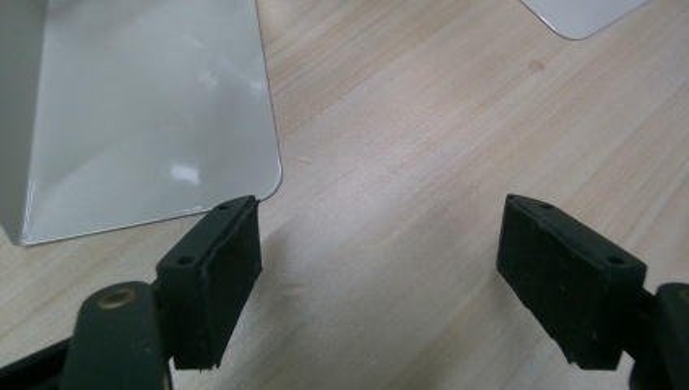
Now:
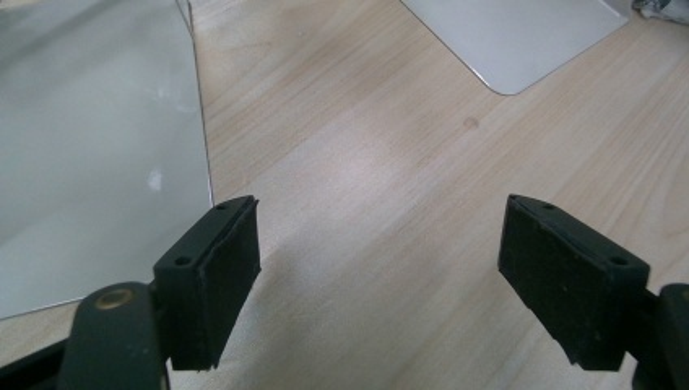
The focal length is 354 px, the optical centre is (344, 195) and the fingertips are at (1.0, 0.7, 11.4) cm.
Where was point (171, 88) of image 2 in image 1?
[232, 28]
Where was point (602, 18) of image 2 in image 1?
out of view
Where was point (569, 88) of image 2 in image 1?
[641, 33]
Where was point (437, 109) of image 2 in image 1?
[502, 51]
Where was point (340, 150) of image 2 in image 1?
[402, 89]
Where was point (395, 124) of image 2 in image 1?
[459, 65]
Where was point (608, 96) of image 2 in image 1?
[685, 41]
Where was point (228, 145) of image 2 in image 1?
[290, 81]
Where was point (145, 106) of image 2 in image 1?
[205, 47]
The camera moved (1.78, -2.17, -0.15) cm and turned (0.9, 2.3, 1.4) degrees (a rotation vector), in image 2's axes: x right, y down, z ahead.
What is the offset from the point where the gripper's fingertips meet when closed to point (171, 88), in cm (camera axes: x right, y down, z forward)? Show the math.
In image 1: (232, 28)
Lens distortion: small
Without the rotation = (232, 28) rotated by (-0.9, -2.3, -1.4) degrees = (213, 35)
Parallax in y = 35 − 88 = -53 px
Pixels from centre = 35 − 195 = -160 px
Depth = (focal length × move down − pixels from centre × move ahead) ÷ parallax = (354 × (-2.17) − (-160) × (-0.15)) ÷ (-53) = (-768.18 − 24) ÷ (-53) = -792.18 ÷ (-53) = 14.9 cm
Right of the camera = (x − centre x) × depth ÷ focal length = (171 − 344) × 14.9 ÷ 354 = -7.3 cm
Down from the camera = (y − centre y) × depth ÷ focal length = (88 − 195) × 14.9 ÷ 354 = -4.5 cm
From the fingertips = (right, down, depth) − fingertips = (-7.3, -4.5, 14.9) − (1.0, 0.7, 11.4) = (-8.3, -5.2, 3.5) cm
Would the fingertips close on that exact spot? no
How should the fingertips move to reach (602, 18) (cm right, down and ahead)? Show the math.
In image 1: out of view, so can't triangulate
Depth ≈ 17.3 cm
Right of the camera = (x − centre x) × depth ÷ focal length = (602 − 344) × 17.3 ÷ 354 = 12.6 cm
Down from the camera = (y − centre y) × depth ÷ focal length = (18 − 195) × 17.3 ÷ 354 = -8.7 cm
From the fingertips = (right, down, depth) − fingertips = (12.6, -8.7, 17.3) − (1.0, 0.7, 11.4) = (11.6, -9.4, 5.9) cm
Would the fingertips close on that exact spot? no
